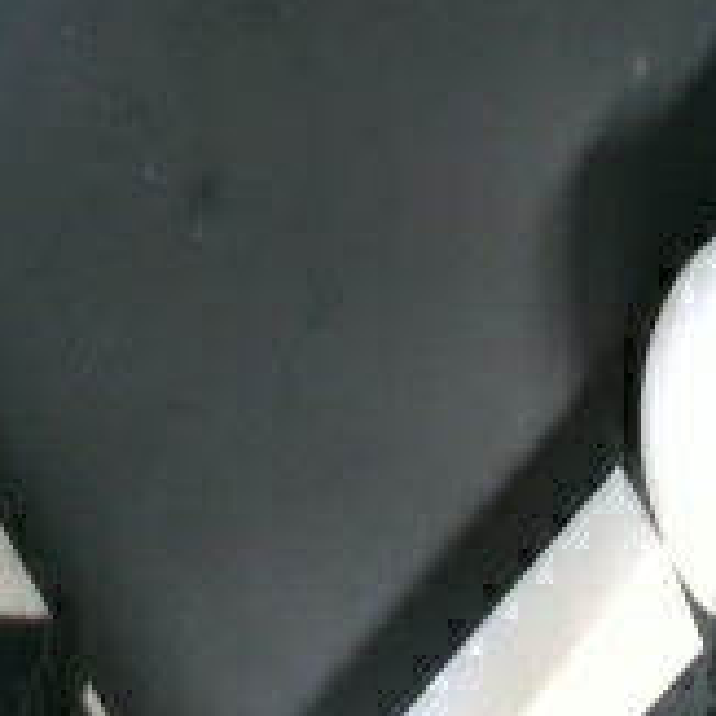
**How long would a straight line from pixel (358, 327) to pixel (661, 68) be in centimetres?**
9.3

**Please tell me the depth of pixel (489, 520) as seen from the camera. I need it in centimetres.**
21.4

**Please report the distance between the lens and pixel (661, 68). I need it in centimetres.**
19.1

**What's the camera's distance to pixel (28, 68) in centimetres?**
18.1

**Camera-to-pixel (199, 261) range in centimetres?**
19.3

